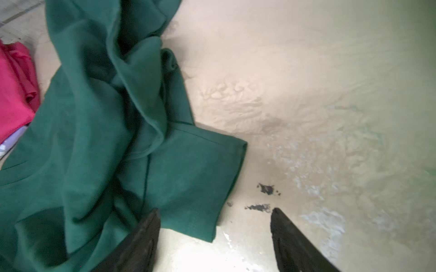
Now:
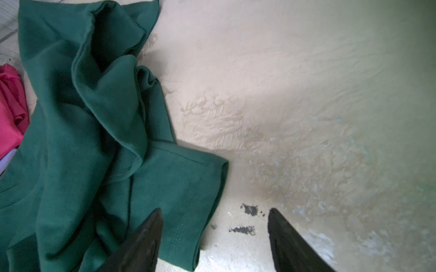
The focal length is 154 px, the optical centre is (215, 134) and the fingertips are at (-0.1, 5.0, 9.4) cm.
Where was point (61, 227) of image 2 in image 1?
[86, 194]
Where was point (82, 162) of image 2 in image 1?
[108, 134]
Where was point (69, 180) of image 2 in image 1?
[96, 150]
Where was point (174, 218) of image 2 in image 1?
[192, 194]
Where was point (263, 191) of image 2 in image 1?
[279, 172]
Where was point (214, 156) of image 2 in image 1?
[233, 138]
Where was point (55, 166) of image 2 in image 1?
[84, 134]
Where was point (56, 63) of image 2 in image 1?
[84, 39]
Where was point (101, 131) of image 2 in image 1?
[125, 108]
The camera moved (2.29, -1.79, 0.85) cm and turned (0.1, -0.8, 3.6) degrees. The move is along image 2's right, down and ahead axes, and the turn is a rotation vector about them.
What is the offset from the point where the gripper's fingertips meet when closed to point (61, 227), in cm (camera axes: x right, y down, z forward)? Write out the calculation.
Match in image 1: (86, 194)
Lens distortion: small
With the camera's turn undone = (86, 194) rotated by (-0.1, 0.8, -3.6) degrees = (93, 201)
Parallax in x = 93 − 61 = 32 px
Pixels from centre = 93 − 215 = -122 px
Depth = (focal length × move right − pixels from centre × move ahead) ÷ parallax = (154 × 2.29 − (-122) × 0.85) ÷ 32 = (352.66 − (-103.7)) ÷ 32 = 456.36 ÷ 32 = 14.3 cm
Right of the camera ≈ -14.4 cm
Down from the camera ≈ 8.1 cm
From the fingertips = (right, down, depth) − fingertips = (-14.4, 8.1, 14.3) − (-0.1, 5.0, 9.4) = (-14.3, 3.1, 4.9) cm
Would closing now pinch that exact spot? no
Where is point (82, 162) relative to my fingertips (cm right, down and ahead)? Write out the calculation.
Match in image 1: (108, 134)
Lens distortion: small
With the camera's turn undone = (108, 134) rotated by (-0.1, 0.8, -3.6) degrees = (111, 141)
Parallax in x = 111 − 82 = 29 px
Pixels from centre = 111 − 215 = -104 px
Depth = (focal length × move right − pixels from centre × move ahead) ÷ parallax = (154 × 2.29 − (-104) × 0.85) ÷ 29 = (352.66 − (-88.4)) ÷ 29 = 441.06 ÷ 29 = 15.2 cm
Right of the camera ≈ -13.2 cm
Down from the camera ≈ 2.6 cm
From the fingertips = (right, down, depth) − fingertips = (-13.2, 2.6, 15.2) − (-0.1, 5.0, 9.4) = (-13.1, -2.4, 5.8) cm
Would closing now pinch that exact spot? no
